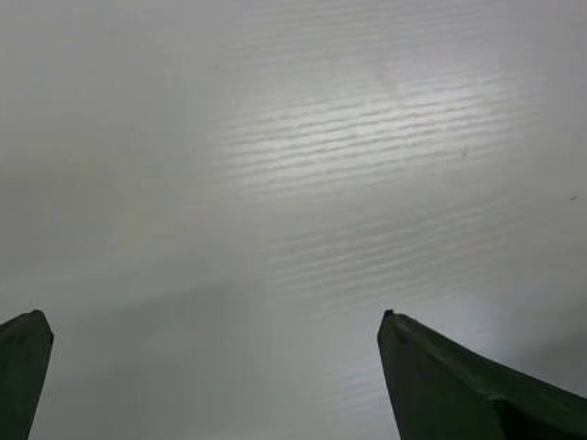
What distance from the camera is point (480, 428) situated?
3.60 inches

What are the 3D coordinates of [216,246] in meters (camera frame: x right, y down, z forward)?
(-0.034, 0.012, 0.240)

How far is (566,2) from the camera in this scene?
0.892 feet

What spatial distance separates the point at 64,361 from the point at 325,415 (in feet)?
0.400

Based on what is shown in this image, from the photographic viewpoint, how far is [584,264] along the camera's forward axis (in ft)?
0.932

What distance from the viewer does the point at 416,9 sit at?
0.838ft

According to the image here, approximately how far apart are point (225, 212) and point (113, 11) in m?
0.094

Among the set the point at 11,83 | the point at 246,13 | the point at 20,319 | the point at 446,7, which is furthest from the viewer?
the point at 446,7

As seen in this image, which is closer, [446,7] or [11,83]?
[11,83]

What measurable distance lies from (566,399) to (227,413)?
18.3cm

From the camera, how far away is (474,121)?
0.265 meters

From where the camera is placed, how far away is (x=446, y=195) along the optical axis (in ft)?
0.867

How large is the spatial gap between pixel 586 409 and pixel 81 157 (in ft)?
0.658

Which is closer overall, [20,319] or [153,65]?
[20,319]

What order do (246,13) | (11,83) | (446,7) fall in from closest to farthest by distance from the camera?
(11,83) < (246,13) < (446,7)

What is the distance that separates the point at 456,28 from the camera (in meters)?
0.260

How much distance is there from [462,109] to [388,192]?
0.166 ft

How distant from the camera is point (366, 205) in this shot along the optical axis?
255mm

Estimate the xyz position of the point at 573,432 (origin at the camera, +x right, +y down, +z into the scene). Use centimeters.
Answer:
(3.4, 2.6, 7.0)

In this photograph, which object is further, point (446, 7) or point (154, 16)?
point (446, 7)

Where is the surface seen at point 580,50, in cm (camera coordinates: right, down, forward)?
(13.2, -7.8, 27.5)

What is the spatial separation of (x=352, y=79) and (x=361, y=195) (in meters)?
0.051

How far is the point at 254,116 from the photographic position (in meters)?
0.241
